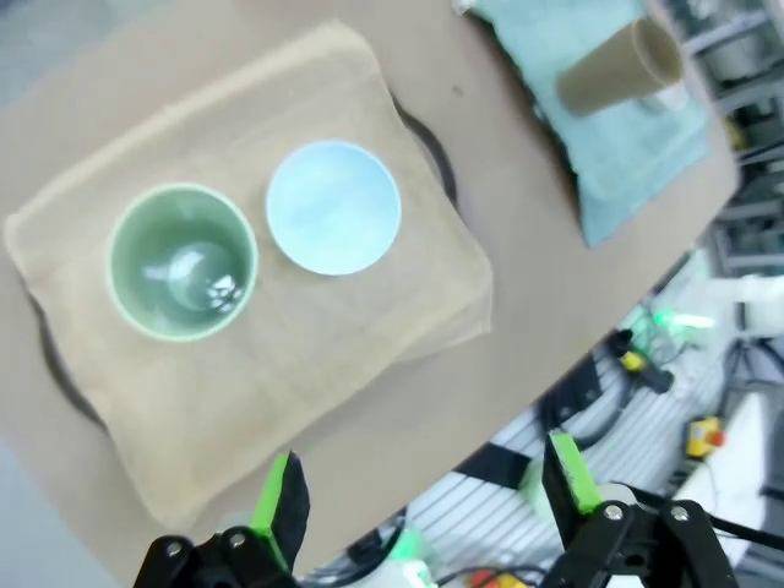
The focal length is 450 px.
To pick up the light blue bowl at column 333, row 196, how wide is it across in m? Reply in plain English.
Looks like 0.112 meters.
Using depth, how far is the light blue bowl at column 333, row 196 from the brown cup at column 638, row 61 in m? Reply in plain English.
Approximately 0.346 meters.
